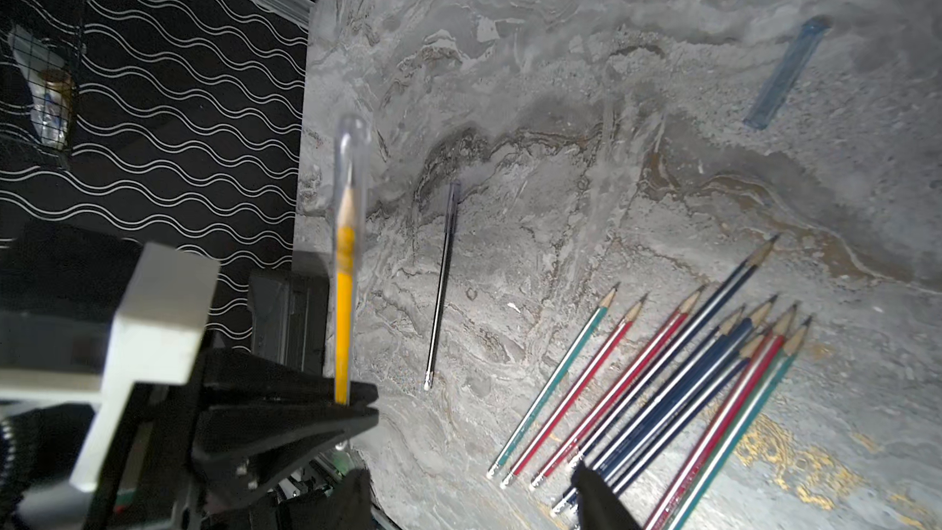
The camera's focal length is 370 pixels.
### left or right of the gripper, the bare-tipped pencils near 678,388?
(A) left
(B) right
(B) right

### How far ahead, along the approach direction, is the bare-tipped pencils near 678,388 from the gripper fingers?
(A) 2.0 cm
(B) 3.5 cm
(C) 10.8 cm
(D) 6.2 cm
(C) 10.8 cm

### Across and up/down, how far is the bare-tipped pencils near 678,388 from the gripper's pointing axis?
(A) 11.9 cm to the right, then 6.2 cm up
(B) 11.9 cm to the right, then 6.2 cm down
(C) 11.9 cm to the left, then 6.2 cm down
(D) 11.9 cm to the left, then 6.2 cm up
(B) 11.9 cm to the right, then 6.2 cm down

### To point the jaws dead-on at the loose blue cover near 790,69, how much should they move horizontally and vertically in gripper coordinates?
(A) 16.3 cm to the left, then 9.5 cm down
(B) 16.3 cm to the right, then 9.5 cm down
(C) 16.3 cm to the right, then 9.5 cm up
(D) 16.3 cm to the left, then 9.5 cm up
(C) 16.3 cm to the right, then 9.5 cm up

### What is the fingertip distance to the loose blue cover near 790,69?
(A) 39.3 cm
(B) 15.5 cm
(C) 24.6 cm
(C) 24.6 cm

